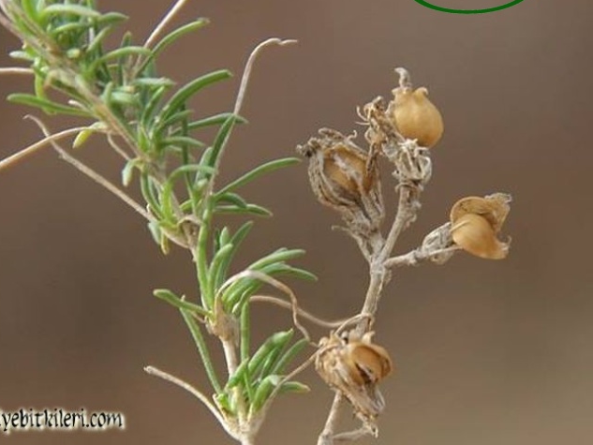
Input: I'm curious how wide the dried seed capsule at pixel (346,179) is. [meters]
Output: 0.007m
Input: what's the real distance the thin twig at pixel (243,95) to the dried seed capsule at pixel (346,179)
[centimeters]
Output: 1.3cm
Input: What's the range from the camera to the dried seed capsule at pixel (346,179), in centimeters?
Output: 13.5cm
